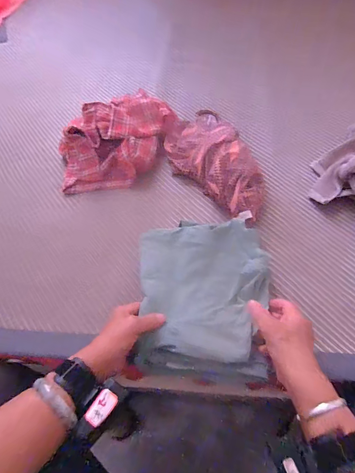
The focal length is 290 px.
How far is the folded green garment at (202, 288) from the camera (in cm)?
48.0
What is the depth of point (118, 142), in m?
0.611
